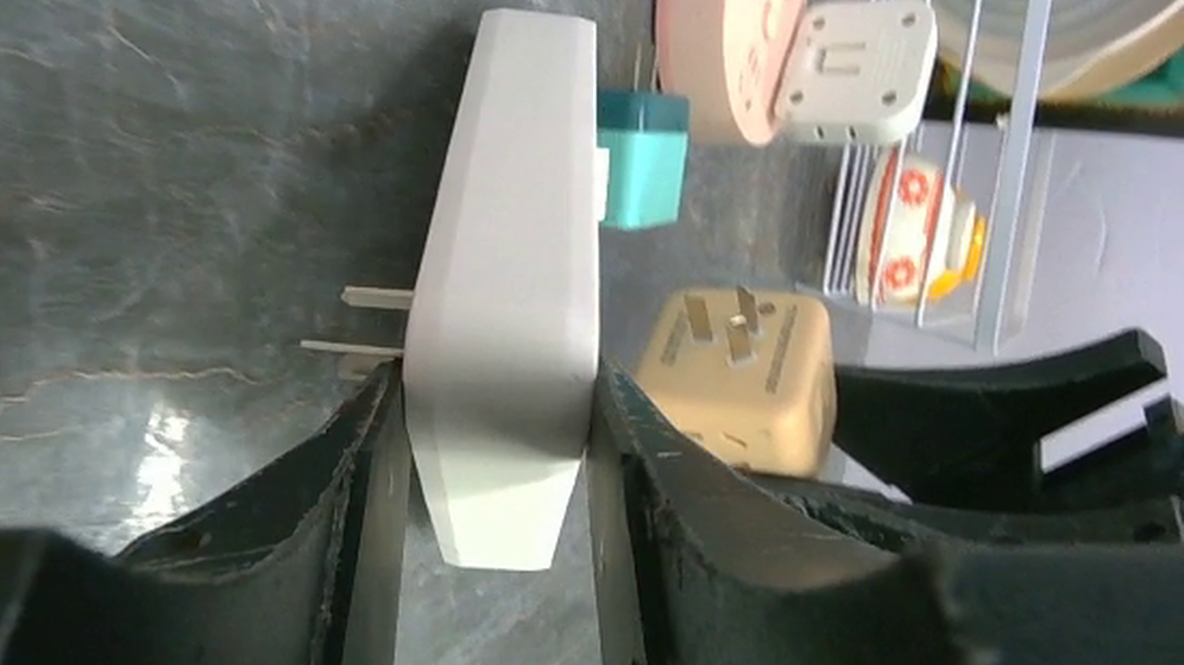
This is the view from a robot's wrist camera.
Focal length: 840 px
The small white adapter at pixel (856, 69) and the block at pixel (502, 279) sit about 25 cm from each other.
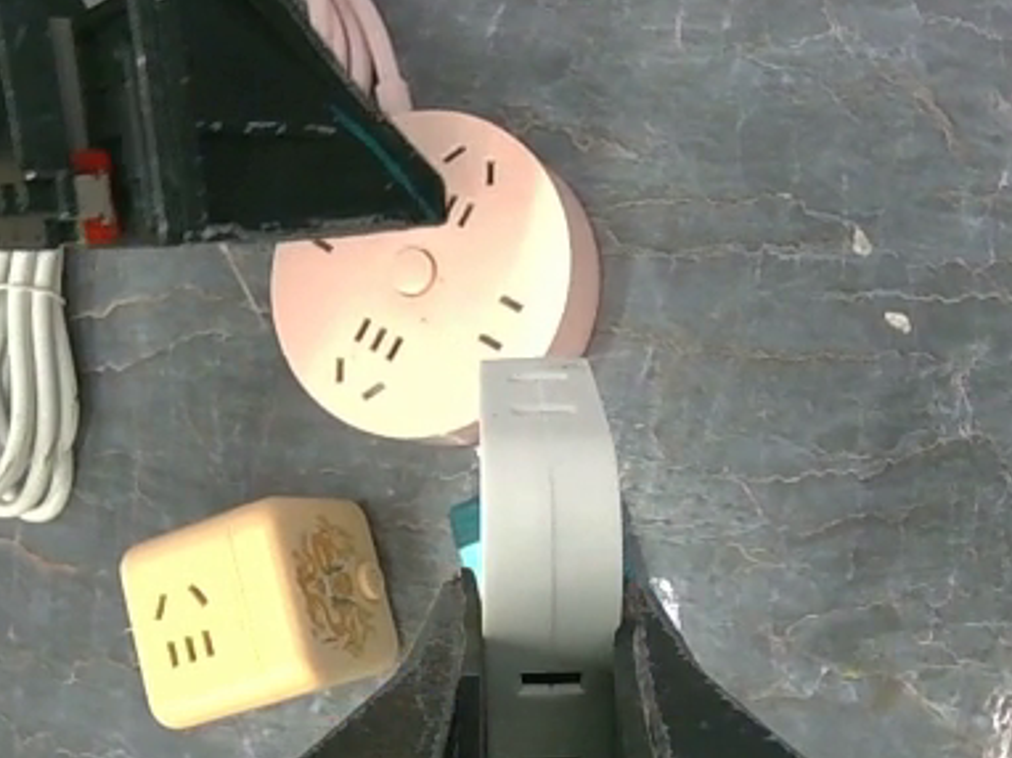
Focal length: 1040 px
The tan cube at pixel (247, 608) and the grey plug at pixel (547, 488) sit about 20 cm from each other.
